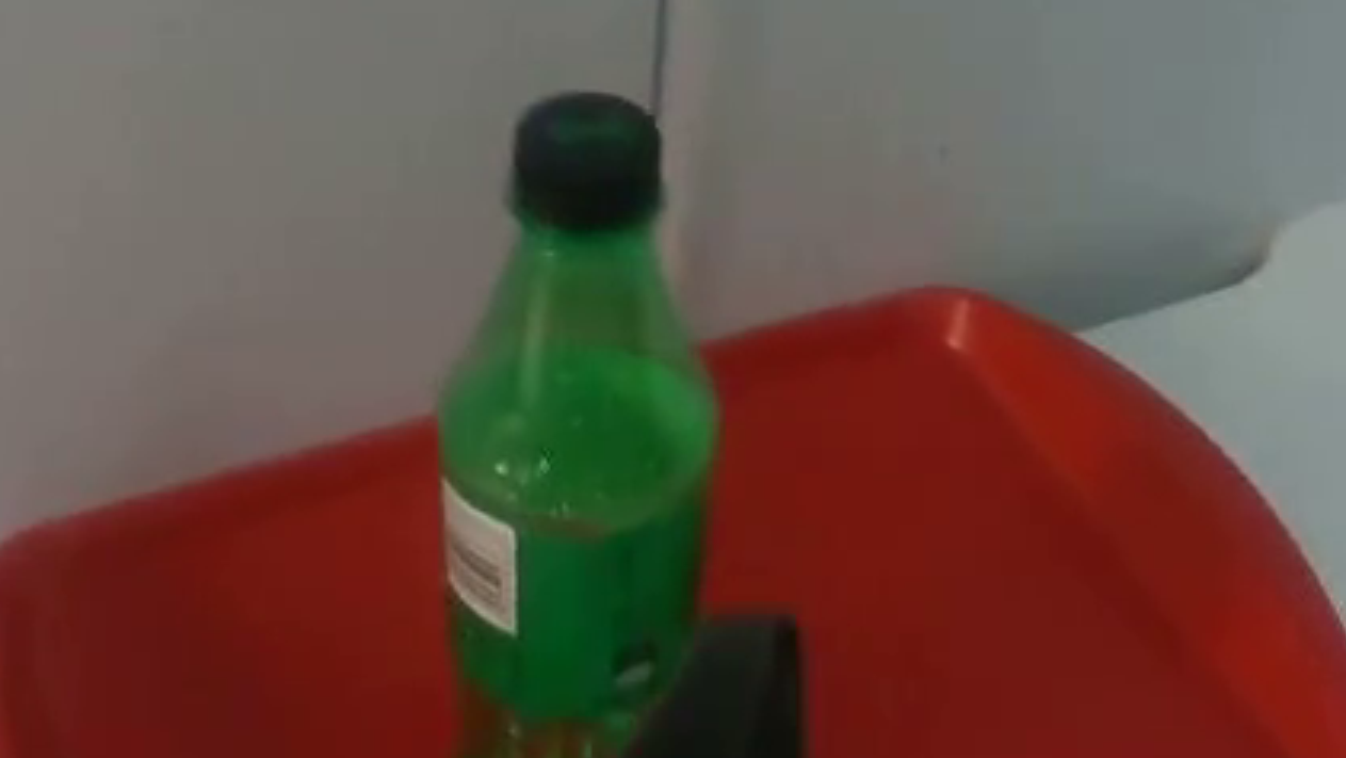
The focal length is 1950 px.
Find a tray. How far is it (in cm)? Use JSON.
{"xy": [1091, 711], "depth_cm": 58.7}
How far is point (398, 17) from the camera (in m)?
0.529
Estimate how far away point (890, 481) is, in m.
0.653
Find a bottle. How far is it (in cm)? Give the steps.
Pixel: (580, 420)
Edges: (442, 495), (704, 495)
Span in the image = 704 - 442 = 262 px
Physical span: about 5.6 cm
Distance from the camera = focal length * physical span / span in the image = 1950 * 5.6 / 262 = 41.7 cm
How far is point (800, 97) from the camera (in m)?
0.625
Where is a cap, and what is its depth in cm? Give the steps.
Pixel: (586, 148)
Edges: (516, 161), (660, 161)
Span in the image = 660 - 516 = 144 px
Physical span: about 2.8 cm
Distance from the camera = focal length * physical span / span in the image = 1950 * 2.8 / 144 = 37.9 cm
